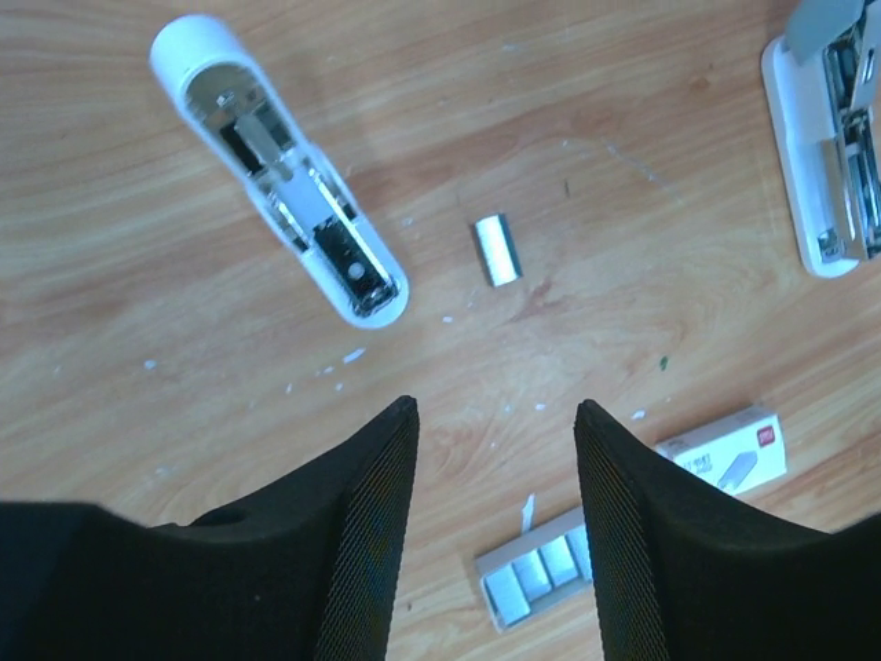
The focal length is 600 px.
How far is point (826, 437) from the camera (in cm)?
29.4
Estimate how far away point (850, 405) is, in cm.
29.4
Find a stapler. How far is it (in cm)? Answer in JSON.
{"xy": [230, 106], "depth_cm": 14.9}
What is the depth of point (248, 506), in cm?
8.1
